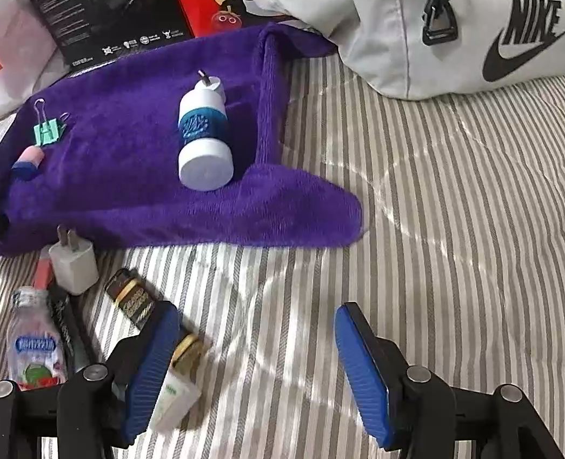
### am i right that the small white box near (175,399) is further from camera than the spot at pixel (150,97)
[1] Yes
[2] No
2

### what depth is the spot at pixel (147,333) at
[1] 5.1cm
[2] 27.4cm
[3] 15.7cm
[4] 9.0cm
4

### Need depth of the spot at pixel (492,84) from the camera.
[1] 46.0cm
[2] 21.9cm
2

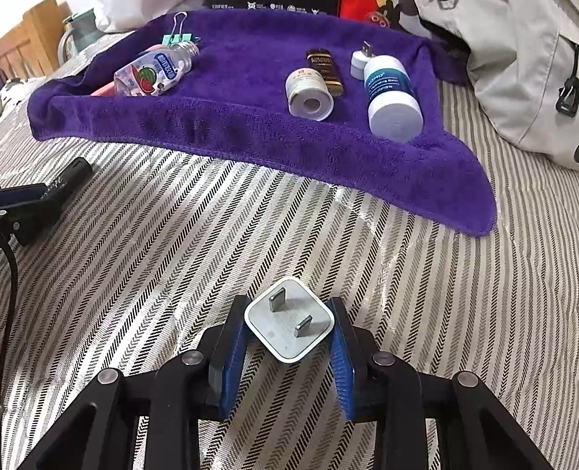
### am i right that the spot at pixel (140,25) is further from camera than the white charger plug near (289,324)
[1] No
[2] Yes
2

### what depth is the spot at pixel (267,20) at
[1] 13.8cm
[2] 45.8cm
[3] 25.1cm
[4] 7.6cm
3

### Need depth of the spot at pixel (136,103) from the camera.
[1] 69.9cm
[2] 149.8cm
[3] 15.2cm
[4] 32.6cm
3

